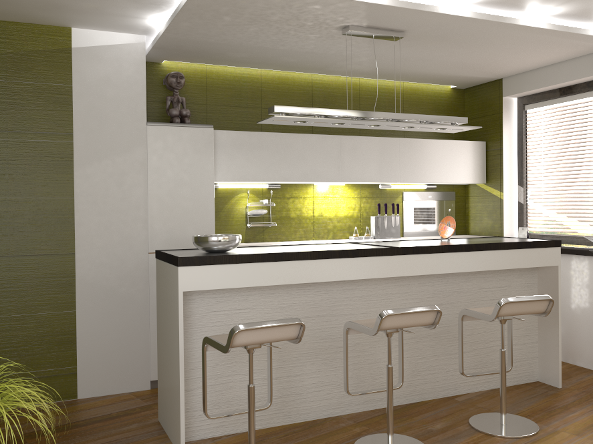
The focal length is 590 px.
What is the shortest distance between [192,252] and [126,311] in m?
1.11

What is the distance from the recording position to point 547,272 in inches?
182

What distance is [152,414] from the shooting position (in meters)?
4.06

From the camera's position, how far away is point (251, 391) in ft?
10.1

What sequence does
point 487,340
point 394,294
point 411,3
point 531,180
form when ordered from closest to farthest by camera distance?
point 411,3
point 394,294
point 487,340
point 531,180

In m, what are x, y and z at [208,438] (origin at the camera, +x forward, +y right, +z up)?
(3.63, -0.54, -1.32)

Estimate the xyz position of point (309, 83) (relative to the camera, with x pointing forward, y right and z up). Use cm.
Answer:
(565, 12, 133)

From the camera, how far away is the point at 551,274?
15.1 feet

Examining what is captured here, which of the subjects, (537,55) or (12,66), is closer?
(12,66)

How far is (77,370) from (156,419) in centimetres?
84

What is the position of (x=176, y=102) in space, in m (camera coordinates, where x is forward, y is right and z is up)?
(4.97, -1.01, 1.01)

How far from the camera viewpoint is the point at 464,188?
644 centimetres

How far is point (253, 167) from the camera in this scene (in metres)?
5.08

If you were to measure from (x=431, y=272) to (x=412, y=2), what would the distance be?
1777mm

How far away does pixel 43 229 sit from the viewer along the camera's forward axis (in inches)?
169

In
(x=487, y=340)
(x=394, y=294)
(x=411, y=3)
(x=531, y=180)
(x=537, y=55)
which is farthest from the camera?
(x=531, y=180)

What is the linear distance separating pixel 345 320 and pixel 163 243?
159 centimetres

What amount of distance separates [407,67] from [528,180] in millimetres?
1703

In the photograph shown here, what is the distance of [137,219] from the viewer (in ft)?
15.0

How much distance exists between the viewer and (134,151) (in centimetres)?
454

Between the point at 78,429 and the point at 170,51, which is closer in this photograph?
the point at 78,429

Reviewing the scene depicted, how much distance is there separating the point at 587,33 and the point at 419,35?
125cm

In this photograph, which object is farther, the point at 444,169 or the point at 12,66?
the point at 444,169
